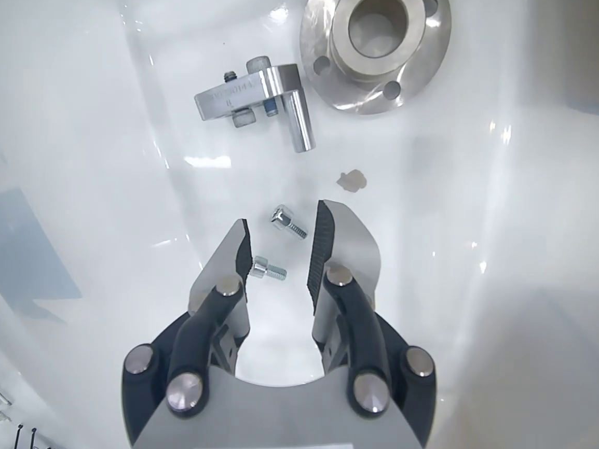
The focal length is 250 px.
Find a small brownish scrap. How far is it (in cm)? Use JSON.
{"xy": [351, 180], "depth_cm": 12.9}
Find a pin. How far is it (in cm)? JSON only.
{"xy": [262, 100], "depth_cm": 9.6}
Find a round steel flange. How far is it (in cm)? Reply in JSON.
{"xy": [376, 31], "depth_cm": 9.6}
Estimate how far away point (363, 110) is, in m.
0.108
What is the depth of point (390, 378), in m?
0.065
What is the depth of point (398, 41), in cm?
9.3
